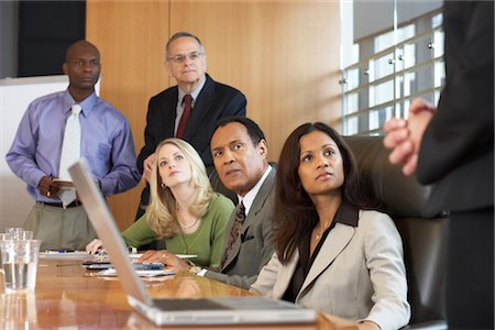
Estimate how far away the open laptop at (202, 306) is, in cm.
135.8
